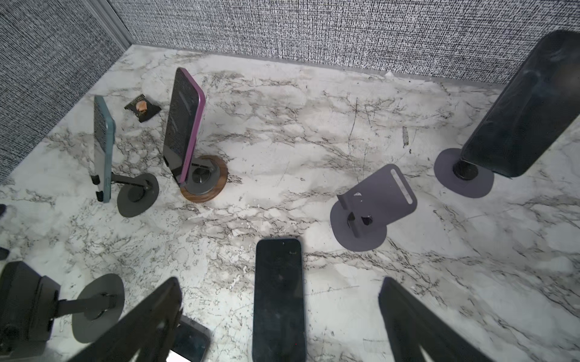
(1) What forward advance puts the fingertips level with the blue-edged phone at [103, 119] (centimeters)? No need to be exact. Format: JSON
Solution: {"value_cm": 20}
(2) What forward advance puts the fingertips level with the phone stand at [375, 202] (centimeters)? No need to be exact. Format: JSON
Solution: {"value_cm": 15}
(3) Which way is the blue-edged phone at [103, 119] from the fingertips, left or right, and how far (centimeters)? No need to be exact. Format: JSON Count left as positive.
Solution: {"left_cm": 23}
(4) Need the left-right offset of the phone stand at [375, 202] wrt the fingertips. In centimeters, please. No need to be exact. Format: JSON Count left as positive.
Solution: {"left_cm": -11}
